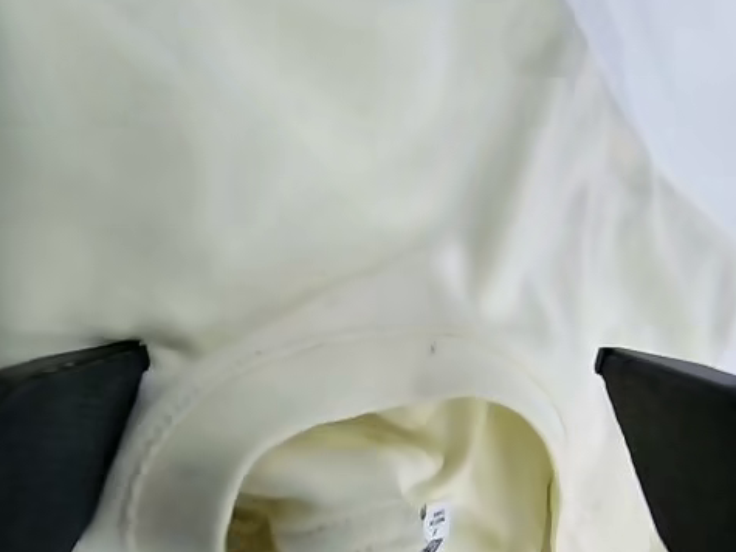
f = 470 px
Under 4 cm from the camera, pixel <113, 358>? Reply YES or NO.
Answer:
NO
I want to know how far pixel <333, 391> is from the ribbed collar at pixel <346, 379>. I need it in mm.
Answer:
4 mm
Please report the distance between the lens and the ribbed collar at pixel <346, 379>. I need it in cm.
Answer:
9.1 cm
